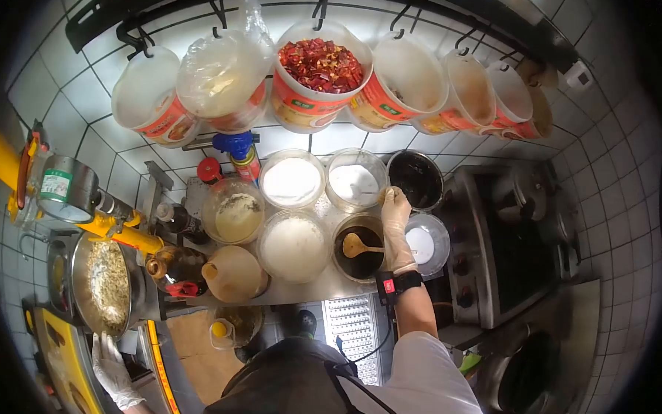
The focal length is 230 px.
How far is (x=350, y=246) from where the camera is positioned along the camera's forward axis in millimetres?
634

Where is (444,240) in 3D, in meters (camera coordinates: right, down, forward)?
(0.352, 0.106, 0.642)

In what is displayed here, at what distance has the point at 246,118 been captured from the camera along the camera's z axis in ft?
0.934

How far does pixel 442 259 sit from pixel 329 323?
894 mm

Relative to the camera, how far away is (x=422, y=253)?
2.149 ft

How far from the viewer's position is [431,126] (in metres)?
0.366

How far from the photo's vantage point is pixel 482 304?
27.05 inches

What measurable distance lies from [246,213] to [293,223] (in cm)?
15.4

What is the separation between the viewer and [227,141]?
43.8 cm

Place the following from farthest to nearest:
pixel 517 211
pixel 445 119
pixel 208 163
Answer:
1. pixel 517 211
2. pixel 208 163
3. pixel 445 119

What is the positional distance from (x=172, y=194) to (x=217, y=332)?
575 mm

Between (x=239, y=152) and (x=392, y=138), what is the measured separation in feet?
1.391

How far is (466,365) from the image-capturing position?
1.748 ft

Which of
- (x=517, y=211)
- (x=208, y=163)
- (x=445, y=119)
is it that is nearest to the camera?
(x=445, y=119)

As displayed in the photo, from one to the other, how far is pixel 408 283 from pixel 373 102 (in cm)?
33.6

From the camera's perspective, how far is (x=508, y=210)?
2.128 feet

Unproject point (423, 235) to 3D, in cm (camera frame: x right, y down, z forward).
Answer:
(28.7, 8.8, 66.3)

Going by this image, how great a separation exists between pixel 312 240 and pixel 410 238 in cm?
29.6

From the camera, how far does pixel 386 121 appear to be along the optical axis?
1.042 ft

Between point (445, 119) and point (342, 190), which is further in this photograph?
point (342, 190)

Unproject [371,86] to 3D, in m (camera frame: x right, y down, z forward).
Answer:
(0.053, -0.156, 0.263)

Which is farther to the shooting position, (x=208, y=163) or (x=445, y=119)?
(x=208, y=163)
